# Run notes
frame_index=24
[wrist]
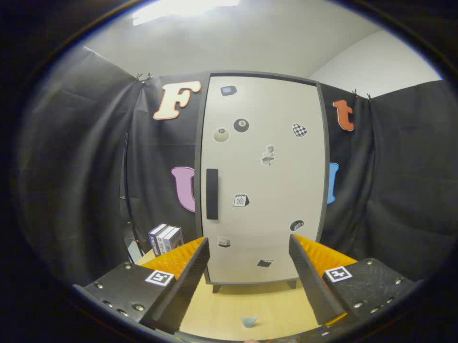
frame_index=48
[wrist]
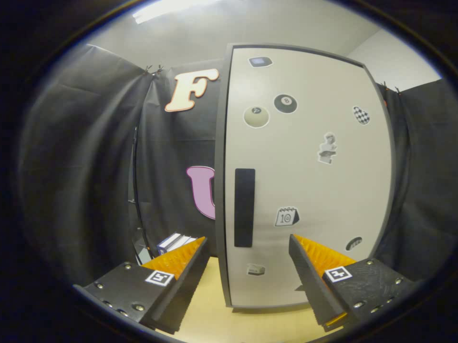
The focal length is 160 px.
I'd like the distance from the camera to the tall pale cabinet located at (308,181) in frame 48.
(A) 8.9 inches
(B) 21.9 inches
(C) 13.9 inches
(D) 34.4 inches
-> (A)
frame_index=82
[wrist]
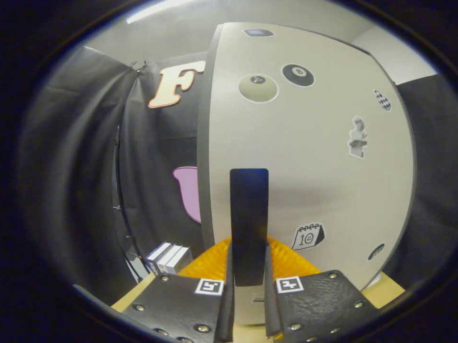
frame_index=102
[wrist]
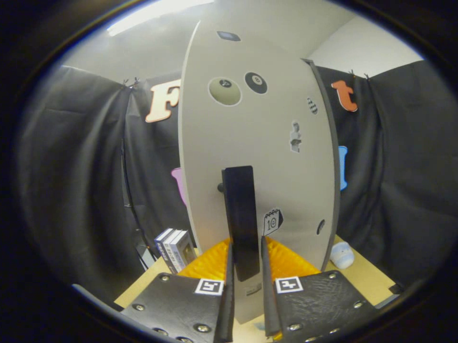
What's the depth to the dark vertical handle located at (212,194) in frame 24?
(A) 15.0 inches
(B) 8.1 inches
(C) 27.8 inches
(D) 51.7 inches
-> (A)
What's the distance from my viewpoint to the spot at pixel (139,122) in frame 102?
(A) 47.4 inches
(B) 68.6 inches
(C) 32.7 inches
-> (C)
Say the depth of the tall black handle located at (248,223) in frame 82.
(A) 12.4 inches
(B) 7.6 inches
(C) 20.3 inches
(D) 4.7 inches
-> (D)
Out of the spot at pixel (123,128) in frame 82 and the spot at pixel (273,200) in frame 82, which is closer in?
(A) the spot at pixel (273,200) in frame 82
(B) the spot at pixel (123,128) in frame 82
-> (A)
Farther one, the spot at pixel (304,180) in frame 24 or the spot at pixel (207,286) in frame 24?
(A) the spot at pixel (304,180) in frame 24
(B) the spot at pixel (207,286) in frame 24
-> (B)
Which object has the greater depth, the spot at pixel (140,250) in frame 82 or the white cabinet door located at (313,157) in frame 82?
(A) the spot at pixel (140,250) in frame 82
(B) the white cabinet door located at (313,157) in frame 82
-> (A)
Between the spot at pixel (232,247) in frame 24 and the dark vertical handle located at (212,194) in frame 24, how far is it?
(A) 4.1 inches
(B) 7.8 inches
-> (B)
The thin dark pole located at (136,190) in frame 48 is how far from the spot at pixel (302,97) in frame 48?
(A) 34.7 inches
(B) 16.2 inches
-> (A)
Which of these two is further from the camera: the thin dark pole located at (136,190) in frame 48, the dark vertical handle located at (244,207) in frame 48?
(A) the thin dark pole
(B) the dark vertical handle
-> (A)
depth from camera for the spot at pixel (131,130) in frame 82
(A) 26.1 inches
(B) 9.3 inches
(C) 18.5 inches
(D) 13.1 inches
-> (A)
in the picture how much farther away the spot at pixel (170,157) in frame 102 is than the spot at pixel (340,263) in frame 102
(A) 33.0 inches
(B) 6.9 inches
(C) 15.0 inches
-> (C)
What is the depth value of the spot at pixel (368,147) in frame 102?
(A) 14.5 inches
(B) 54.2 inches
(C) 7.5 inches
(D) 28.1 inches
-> (D)
